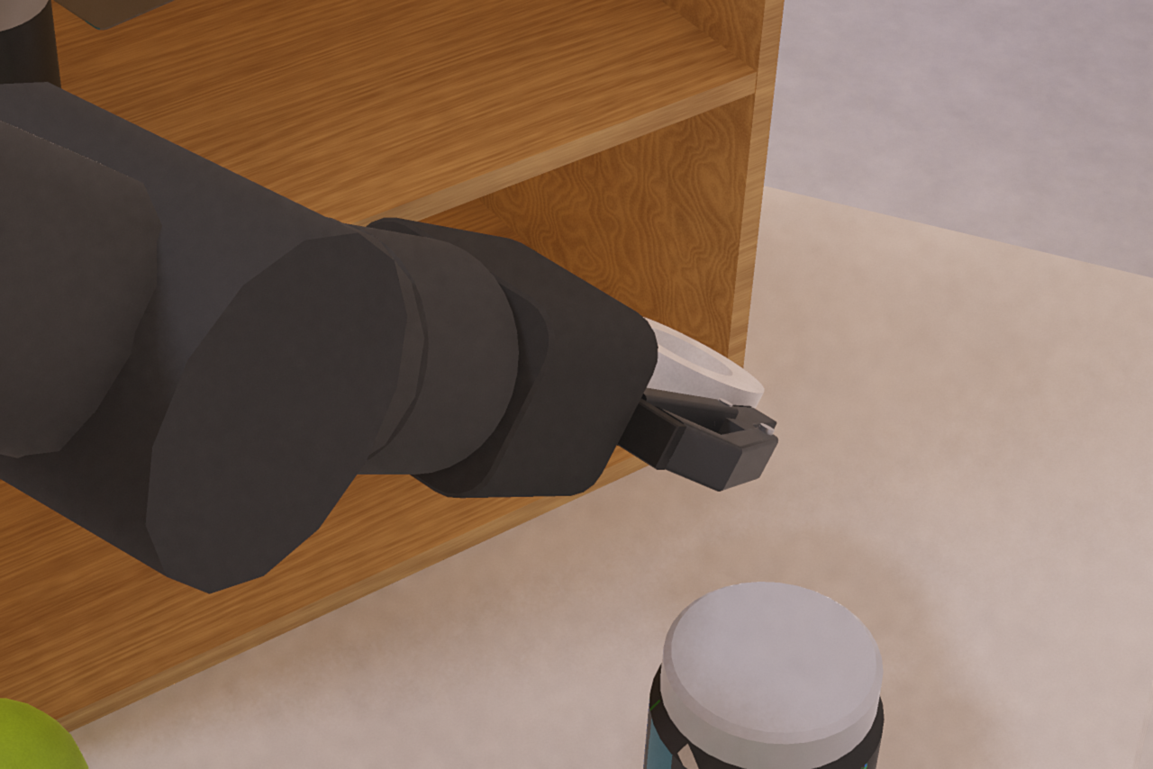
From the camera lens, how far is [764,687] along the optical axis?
0.619m

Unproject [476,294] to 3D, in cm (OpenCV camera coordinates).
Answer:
(-2.4, -2.2, 57.5)

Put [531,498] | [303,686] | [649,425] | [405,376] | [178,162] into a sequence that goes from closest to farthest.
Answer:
[178,162] → [405,376] → [649,425] → [303,686] → [531,498]

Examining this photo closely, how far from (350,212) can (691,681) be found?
19.7cm

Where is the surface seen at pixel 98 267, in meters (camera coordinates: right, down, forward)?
(-0.086, -0.021, 0.434)

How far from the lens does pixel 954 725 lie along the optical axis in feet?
2.612

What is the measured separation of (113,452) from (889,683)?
0.417m

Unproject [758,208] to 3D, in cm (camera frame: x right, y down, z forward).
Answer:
(6.4, -6.2, 84.0)

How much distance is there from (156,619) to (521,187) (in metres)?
0.251

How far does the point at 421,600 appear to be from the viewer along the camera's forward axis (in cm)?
83.0

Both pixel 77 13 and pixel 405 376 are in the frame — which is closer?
pixel 405 376

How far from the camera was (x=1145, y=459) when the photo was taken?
35.49 inches

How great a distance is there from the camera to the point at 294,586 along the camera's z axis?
82.1cm

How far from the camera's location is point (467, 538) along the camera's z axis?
847mm

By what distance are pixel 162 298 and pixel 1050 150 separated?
87.07 inches

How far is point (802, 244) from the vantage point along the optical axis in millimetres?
995

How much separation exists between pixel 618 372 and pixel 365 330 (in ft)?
0.469

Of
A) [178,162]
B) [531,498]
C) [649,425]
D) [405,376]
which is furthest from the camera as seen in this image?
[531,498]

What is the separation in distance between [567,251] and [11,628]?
27.2 centimetres

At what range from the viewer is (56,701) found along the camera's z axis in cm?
77.7

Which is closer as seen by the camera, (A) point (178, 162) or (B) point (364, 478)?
(A) point (178, 162)

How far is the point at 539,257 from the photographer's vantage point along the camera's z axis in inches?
25.62
